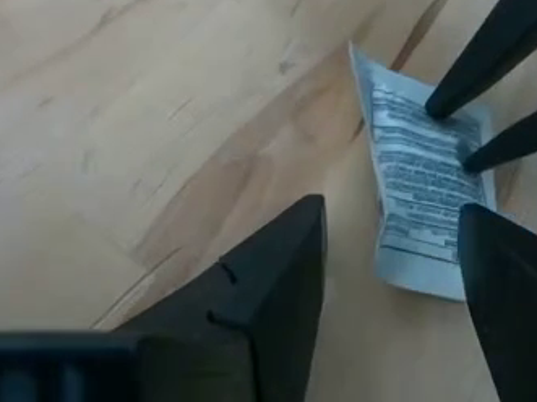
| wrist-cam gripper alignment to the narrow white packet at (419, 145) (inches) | right 0.4 / up 0.3 |
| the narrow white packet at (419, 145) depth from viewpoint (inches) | 5.1 |
